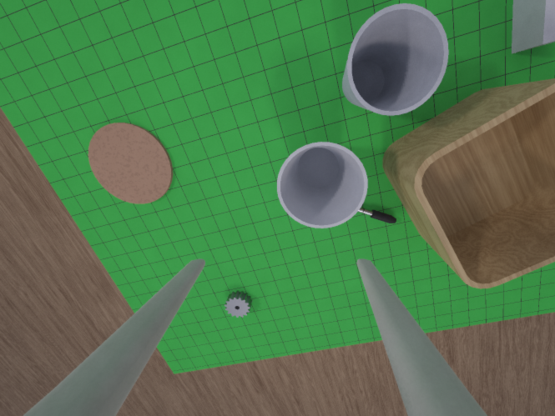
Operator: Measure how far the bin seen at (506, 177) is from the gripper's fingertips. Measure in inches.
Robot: 12.4 inches.
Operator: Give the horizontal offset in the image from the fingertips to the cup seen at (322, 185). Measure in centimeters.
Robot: 3.5 centimeters right.
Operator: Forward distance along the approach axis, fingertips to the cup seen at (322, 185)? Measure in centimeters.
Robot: 18.6 centimeters.
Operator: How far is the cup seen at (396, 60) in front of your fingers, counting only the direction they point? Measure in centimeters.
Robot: 15.4 centimeters.
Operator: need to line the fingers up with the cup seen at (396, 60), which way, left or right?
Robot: Right.
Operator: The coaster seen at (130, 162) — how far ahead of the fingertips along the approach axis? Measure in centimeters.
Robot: 19.2 centimeters.
